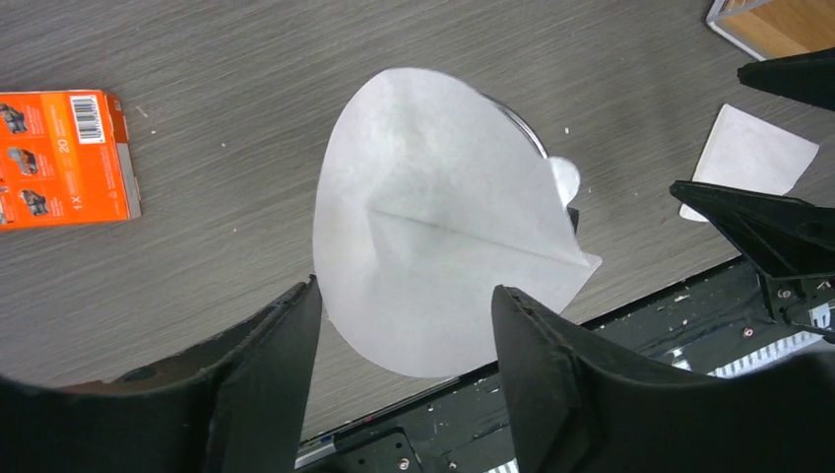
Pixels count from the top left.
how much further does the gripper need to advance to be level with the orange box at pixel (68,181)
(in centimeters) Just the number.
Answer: 16
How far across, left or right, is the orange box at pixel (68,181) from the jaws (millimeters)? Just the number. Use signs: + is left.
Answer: +267
